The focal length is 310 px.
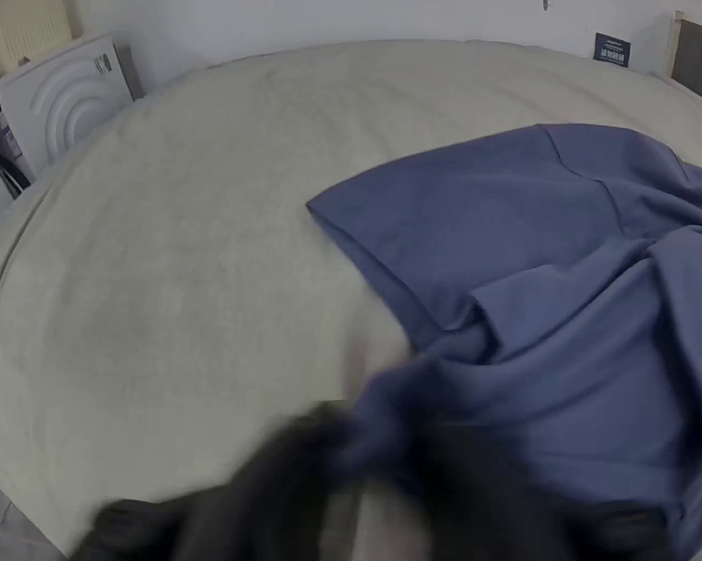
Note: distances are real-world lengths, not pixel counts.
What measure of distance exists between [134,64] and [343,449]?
5.181 feet

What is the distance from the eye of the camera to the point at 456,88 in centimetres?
33.5

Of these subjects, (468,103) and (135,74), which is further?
(135,74)

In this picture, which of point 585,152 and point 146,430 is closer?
point 146,430

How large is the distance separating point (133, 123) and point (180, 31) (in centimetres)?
73.2

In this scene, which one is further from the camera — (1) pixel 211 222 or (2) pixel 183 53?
(2) pixel 183 53

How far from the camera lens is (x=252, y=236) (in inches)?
7.62

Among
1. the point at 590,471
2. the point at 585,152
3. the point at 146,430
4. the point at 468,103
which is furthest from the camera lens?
the point at 468,103

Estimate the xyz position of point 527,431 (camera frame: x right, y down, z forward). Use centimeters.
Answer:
(6.6, 5.8, 9.6)

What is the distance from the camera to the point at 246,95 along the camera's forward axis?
1.378 feet

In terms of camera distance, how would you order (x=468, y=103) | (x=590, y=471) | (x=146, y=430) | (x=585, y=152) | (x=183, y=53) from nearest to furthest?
(x=590, y=471) → (x=146, y=430) → (x=585, y=152) → (x=468, y=103) → (x=183, y=53)

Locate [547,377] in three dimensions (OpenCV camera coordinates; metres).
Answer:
(0.076, 0.039, 0.102)

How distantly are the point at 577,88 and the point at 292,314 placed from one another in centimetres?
55.5

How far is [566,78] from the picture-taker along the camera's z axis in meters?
0.390

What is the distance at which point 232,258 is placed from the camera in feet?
0.603

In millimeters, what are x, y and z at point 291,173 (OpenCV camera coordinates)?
(-48, -85, 235)

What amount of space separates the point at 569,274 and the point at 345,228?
0.126 metres

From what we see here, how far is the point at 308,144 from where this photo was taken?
0.870 ft

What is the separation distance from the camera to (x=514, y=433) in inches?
3.81

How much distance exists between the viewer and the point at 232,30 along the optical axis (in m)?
0.823

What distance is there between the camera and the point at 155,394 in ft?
0.435

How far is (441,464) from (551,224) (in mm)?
151

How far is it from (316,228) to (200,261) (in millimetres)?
79
